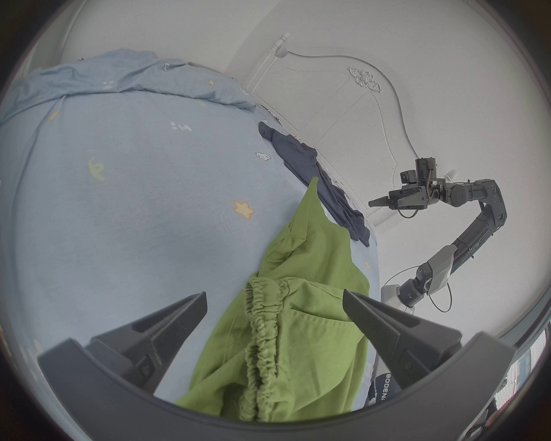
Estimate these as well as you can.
i need the depth for the spot at pixel 311,239
Its depth is about 9.5 in.
Who's closer to the camera, the spot at pixel 345,245 or the spot at pixel 204,175?
It looks like the spot at pixel 204,175 is nearer.
Say the depth of the spot at pixel 329,90.
About 26.1 in.
Depth reading at the spot at pixel 243,124?
About 18.6 in from the camera.
What's the depth of the spot at pixel 213,263 in this frame?
I'd say 6.4 in.
